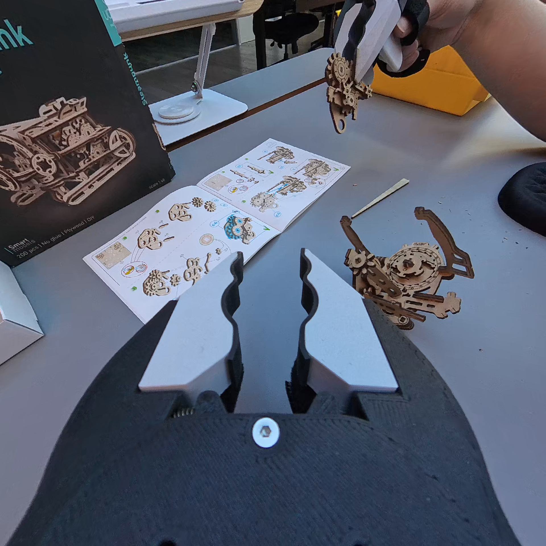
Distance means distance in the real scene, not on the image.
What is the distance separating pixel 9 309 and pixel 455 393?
1.076ft

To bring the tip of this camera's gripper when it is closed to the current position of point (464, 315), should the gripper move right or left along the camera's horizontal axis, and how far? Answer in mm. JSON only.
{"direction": "right", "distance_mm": 157}

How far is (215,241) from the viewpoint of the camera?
23.5 cm

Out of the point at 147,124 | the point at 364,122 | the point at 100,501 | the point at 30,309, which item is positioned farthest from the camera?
the point at 364,122

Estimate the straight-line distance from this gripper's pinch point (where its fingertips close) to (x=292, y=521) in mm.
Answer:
127

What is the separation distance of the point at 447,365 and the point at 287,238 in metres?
0.170

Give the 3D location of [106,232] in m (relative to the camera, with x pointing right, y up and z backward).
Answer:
(-0.186, 0.045, -0.256)

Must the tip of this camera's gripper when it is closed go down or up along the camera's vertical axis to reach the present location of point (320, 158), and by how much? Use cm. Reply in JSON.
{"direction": "up", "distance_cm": 14.9}

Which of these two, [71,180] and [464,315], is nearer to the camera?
[464,315]

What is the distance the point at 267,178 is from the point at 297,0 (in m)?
2.381

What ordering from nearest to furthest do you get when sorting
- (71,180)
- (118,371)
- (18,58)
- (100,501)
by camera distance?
(100,501)
(118,371)
(18,58)
(71,180)

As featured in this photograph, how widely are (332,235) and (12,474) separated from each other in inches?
11.53

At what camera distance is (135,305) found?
0.661 ft

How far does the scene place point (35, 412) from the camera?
15.7cm

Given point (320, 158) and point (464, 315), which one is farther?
point (320, 158)

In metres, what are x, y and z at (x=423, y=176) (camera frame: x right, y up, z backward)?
(0.194, 0.125, -0.296)

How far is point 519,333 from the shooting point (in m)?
0.176

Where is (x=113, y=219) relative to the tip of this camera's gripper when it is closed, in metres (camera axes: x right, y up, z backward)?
(-0.185, 0.048, -0.115)

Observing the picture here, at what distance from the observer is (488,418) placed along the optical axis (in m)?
0.147

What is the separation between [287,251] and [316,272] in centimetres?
12.4

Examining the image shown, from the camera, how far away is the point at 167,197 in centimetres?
27.6

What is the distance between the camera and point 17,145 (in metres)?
0.188

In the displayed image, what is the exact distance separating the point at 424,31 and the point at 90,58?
1.164 feet

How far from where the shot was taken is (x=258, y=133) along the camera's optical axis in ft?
1.238

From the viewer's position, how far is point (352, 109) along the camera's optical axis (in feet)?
0.787

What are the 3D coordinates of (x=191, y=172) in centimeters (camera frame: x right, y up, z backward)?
(-11.3, 14.0, -31.9)
